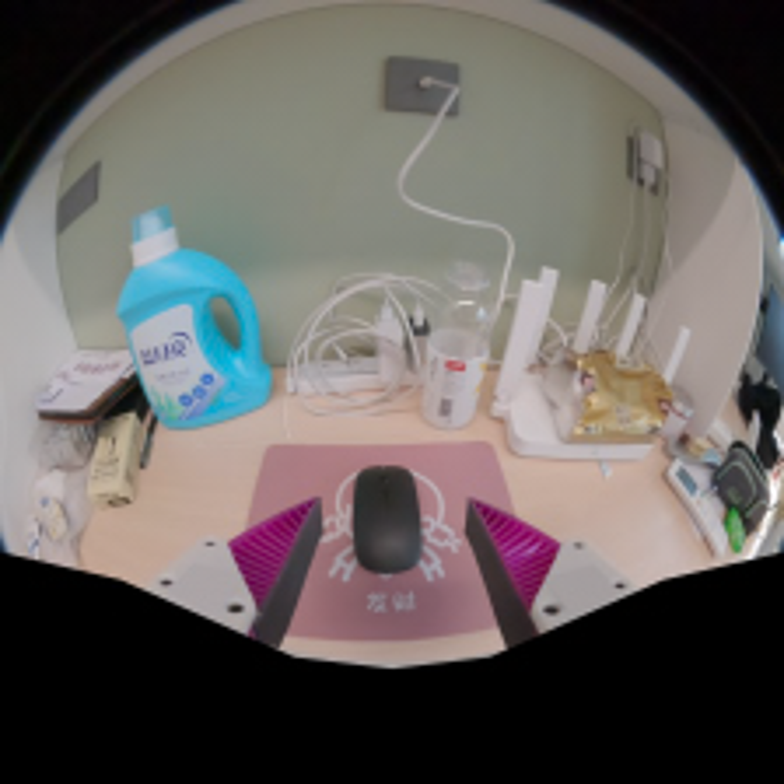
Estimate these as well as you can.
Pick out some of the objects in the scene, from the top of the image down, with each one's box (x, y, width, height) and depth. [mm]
1. blue detergent bottle: [116, 206, 157, 224], 299 mm
2. clear plastic bottle: [424, 262, 66, 168], 287 mm
3. white cable: [287, 273, 143, 143], 409 mm
4. white cable: [332, 273, 116, 35], 379 mm
5. gold foil packet: [570, 350, 102, 94], 273 mm
6. pink mouse pad: [248, 441, 266, 199], 207 mm
7. black computer mouse: [354, 466, 70, 108], 233 mm

